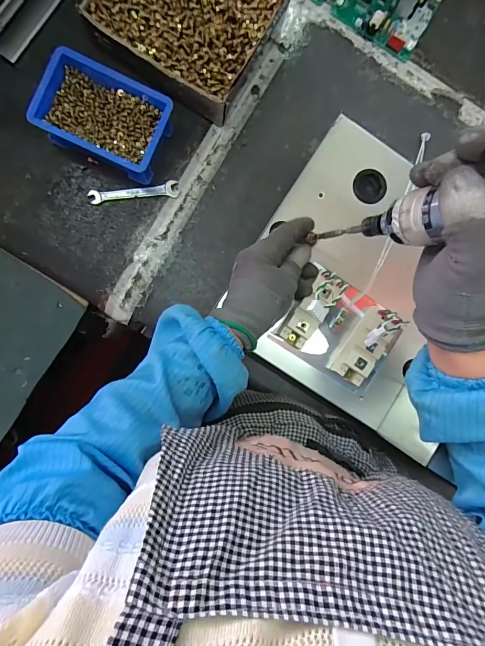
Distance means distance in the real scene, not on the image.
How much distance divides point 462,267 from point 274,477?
0.571 ft

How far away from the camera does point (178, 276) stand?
0.49 meters

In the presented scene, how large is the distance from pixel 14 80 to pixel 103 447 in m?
0.51

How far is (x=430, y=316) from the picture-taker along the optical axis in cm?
27.0

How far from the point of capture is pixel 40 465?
26.5 centimetres

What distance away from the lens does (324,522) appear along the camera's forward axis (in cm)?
19.3

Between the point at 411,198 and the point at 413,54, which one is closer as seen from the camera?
the point at 411,198

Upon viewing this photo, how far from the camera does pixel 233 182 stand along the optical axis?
19.69 inches

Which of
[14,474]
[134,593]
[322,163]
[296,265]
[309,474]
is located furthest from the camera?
[322,163]

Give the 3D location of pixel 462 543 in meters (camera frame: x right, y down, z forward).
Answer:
(0.127, 0.127, 0.208)

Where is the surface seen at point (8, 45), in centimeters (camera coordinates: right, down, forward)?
(-30.3, -36.0, 46.8)

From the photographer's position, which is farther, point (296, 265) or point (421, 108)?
point (421, 108)

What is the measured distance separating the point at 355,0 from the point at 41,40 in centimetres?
44.2

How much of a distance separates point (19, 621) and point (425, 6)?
0.78 metres

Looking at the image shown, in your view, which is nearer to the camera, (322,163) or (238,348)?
(238,348)

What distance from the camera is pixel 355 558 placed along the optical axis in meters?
0.18

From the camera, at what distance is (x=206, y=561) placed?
0.550 ft

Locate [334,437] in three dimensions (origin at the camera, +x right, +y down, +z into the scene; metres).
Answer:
(0.100, 0.124, 0.390)

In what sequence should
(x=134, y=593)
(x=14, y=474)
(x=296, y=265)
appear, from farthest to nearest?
(x=296, y=265) → (x=14, y=474) → (x=134, y=593)

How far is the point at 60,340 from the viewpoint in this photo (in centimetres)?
48.2

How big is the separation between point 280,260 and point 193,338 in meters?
0.12

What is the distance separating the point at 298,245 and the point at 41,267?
0.34m

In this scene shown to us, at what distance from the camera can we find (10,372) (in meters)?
0.48
